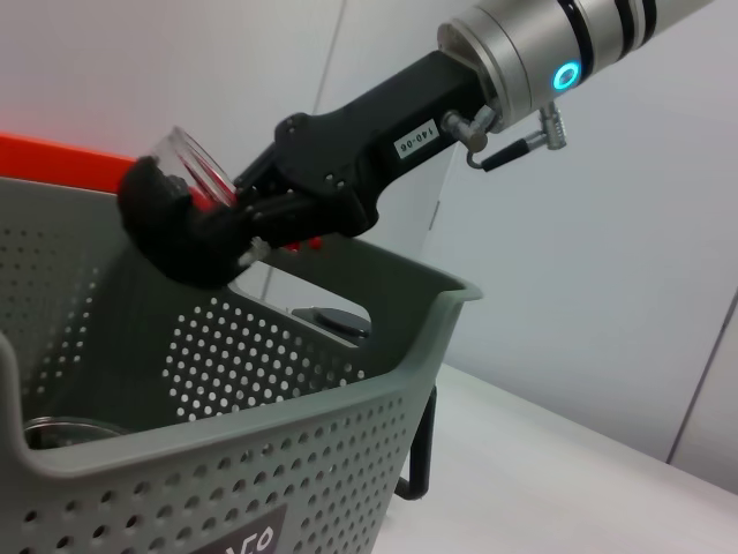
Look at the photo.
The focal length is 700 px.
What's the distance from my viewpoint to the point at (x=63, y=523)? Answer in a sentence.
Seen from the camera, the point at (x=63, y=523) lies at a depth of 6.8in.
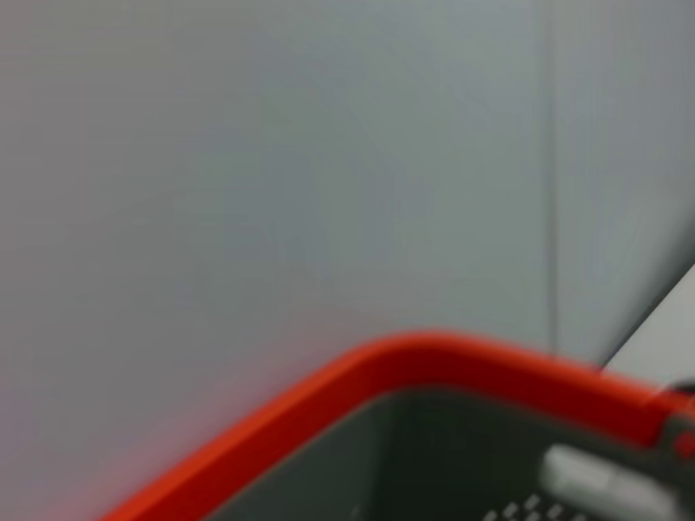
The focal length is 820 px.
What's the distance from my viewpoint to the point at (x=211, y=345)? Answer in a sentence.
Seen from the camera, the point at (x=211, y=345) lies at a depth of 12.5in.
